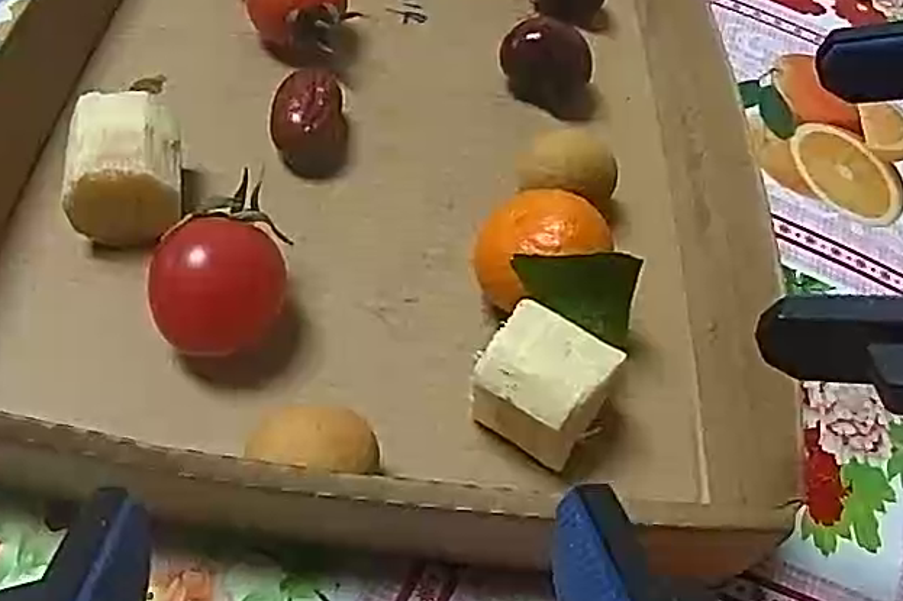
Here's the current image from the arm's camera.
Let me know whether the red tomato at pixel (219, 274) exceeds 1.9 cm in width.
Yep
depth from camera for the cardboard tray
~21.1 cm
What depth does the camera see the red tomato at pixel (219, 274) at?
~19.7 cm
